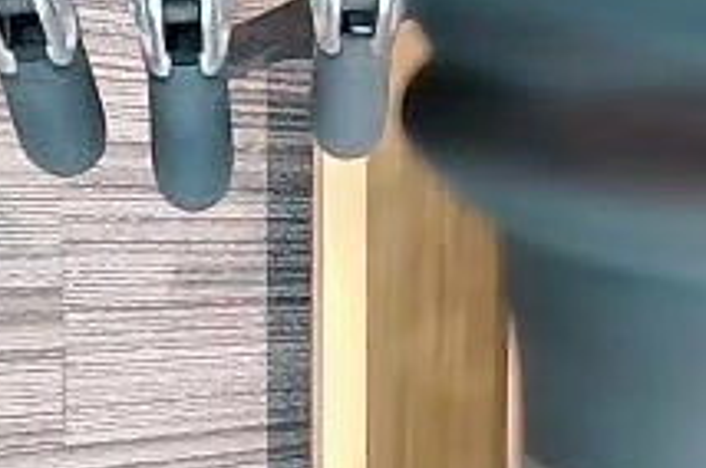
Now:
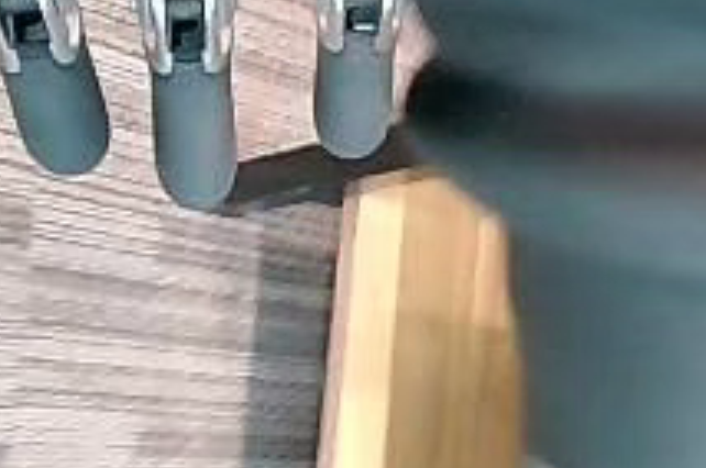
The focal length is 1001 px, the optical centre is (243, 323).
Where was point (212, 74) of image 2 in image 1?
on the gripper
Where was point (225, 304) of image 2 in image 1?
[260, 155]
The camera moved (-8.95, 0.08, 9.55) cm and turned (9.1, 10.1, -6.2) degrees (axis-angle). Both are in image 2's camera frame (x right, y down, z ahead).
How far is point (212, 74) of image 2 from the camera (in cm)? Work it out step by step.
Match in image 1: it moves with the camera, so can't triangulate
Depth: about 15.1 cm
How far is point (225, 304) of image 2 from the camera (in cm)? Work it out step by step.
Match in image 1: (260, 155)
Lens distortion: small
Without the rotation = (260, 155) rotated by (-9.1, -10.1, 6.2) degrees = (93, 308)
Shift in x = 93 - 225 = -132 px
Pixels from centre = 93 - 243 = -150 px
Depth = (focal length * move right - pixels from centre * move ahead) / shift = (1001 * (-8.95) - (-150) * 9.55) / (-132) = (-8958.95 - (-1432.5)) / (-132) = -7526.45 / (-132) = 57.0 cm
